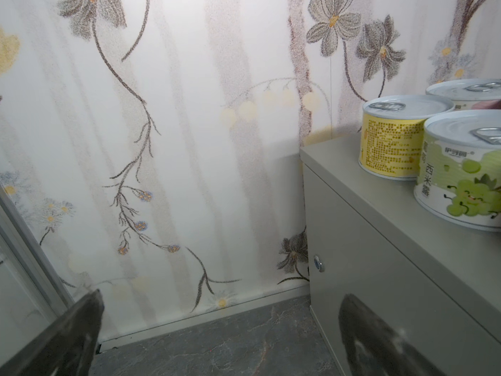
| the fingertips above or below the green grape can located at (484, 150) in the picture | Below. |
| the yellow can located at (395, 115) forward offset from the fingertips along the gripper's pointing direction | 15.8 cm. |
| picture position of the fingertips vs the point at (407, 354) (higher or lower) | Higher. |
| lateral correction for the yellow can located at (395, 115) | Right. |
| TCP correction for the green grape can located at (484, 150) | Right 17.6 cm, up 2.5 cm. |
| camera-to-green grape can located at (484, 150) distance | 15.8 cm. |
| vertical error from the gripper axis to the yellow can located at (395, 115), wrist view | Up 2.5 cm. |
